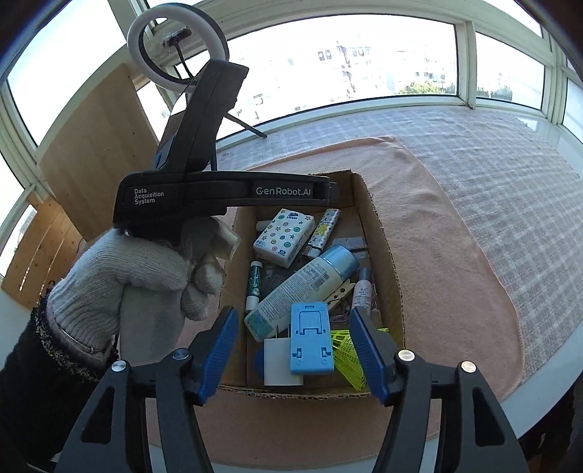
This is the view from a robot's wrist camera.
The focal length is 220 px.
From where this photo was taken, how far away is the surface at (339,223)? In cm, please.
31.0 centimeters.
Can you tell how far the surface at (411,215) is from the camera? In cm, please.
29.0 centimeters.
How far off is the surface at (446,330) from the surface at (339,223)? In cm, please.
20.2 centimeters.
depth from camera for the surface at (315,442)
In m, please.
0.168 meters.
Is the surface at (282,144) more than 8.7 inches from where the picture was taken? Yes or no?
Yes.
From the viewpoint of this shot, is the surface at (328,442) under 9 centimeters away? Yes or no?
No.
